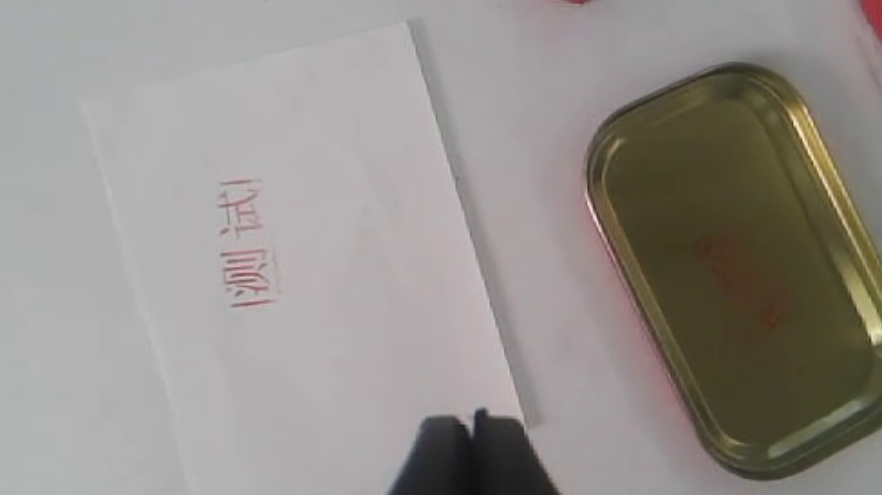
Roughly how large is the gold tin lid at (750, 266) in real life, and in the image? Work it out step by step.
True span ≈ 13.5 cm
Edge pixels: (665, 90), (839, 448)
Apparent span = √((839 - 665)² + (448 - 90)²) = 398 px
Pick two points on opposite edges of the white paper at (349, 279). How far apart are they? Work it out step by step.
True span ≈ 10.5 cm
Edge pixels: (152, 335), (472, 245)
Apparent span = √((472 - 152)² + (335 - 245)²) = 332 px
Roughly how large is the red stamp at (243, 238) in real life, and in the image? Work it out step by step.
True span ≈ 4.0 cm
Edge pixels: (236, 181), (253, 306)
Apparent span = √((253 - 236)² + (306 - 181)²) = 126 px
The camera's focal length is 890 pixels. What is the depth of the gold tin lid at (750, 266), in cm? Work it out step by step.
Distance = focal length · true span / apparent span = 890 · 13.5 / 398 = 30.2 cm
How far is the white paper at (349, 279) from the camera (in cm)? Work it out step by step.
Distance = focal length · true span / apparent span = 890 · 10.5 / 332 = 28.1 cm
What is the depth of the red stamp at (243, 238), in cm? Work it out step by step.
Distance = focal length · true span / apparent span = 890 · 4.0 / 126 = 28.3 cm
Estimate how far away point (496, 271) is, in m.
0.295
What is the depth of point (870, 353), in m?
0.312
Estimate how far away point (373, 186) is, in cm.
29.1
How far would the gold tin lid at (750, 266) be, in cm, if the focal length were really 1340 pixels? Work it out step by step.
Distance = focal length · true span / apparent span = 1340 · 13.5 / 398 = 45.5 cm
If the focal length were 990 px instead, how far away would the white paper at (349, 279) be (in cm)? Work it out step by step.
Distance = focal length · true span / apparent span = 990 · 10.5 / 332 = 31.3 cm
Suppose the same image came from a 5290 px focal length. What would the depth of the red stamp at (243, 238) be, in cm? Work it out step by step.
Distance = focal length · true span / apparent span = 5290 · 4.0 / 126 = 167.9 cm
